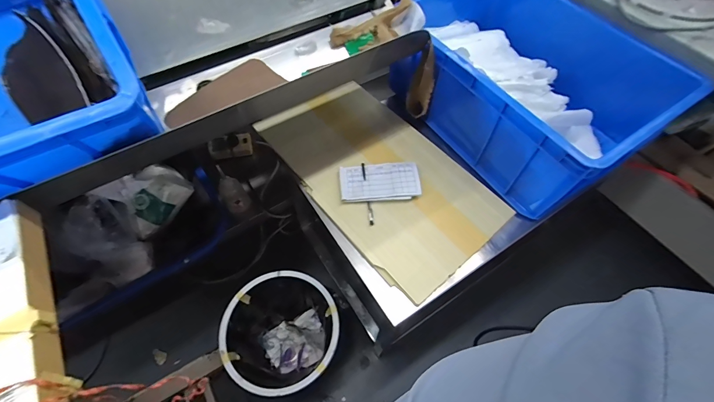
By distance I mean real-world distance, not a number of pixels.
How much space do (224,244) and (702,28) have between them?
1.284 metres

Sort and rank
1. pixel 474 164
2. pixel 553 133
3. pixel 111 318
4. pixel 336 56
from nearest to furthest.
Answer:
1. pixel 553 133
2. pixel 336 56
3. pixel 474 164
4. pixel 111 318

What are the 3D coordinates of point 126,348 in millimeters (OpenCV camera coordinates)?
(-658, 420, 955)

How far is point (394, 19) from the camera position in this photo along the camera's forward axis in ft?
2.254

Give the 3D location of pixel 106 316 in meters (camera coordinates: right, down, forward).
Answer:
(-0.704, 0.325, 0.941)

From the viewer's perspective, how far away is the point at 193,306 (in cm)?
105.7

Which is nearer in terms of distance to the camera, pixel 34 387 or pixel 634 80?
pixel 34 387

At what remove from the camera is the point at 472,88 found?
2.061ft

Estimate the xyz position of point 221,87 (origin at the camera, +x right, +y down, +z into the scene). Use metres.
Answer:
(-0.239, -0.200, 0.587)

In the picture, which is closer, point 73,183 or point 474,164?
point 73,183

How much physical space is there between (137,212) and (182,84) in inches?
12.06

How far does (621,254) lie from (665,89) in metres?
0.584

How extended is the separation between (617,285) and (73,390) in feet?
4.410

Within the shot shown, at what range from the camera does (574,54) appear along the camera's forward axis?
2.703 ft

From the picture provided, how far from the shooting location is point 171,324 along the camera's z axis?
3.356ft

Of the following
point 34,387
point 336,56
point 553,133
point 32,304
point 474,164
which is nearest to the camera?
point 34,387

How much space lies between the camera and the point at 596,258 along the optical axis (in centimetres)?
110.5

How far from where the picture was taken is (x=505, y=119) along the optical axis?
60.3 centimetres

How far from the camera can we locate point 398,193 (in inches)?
26.63

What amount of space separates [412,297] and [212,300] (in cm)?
76.1

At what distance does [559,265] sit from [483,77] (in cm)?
84.5

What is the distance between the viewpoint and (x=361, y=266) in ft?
2.056
